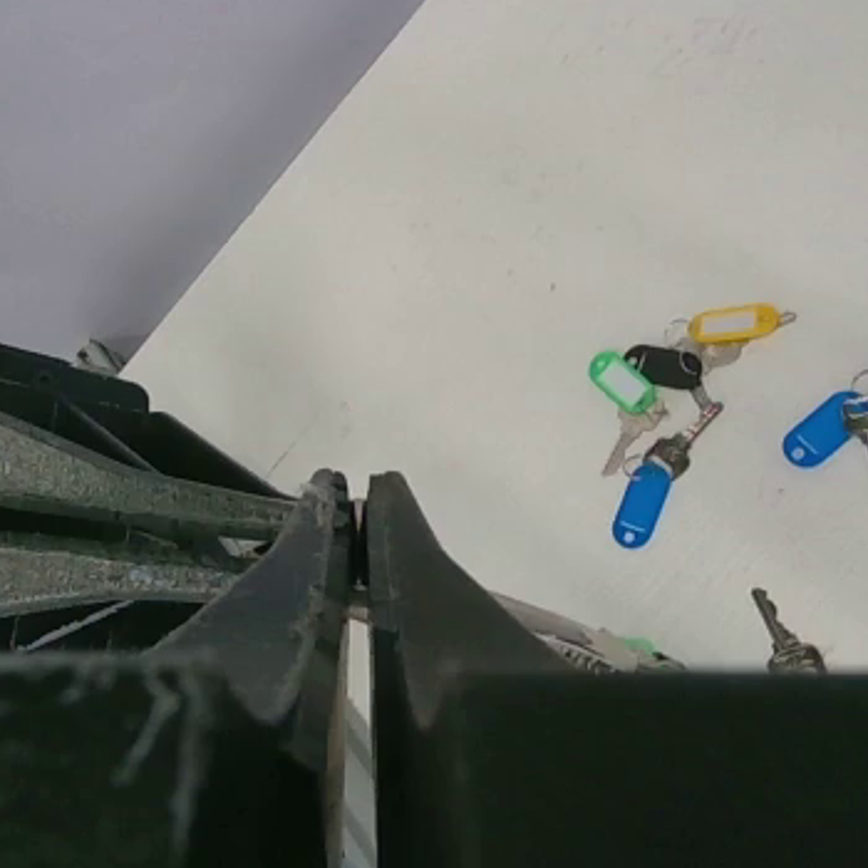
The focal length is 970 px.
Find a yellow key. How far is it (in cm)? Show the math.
Pixel: (732, 323)
Opposite edges: (691, 332), (794, 315)
Size in pixels = √((794 − 691)² + (332 − 315)²) = 104 px
Actual size ≈ 5.5 cm
Distance from the camera = focal length × actual size / size in pixels = 970 × 5.5 / 104 = 51.3 cm
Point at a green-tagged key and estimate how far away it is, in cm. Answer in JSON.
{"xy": [611, 373], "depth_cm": 56.7}
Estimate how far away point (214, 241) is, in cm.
89.0
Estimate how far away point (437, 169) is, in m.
0.72
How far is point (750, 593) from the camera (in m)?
0.48
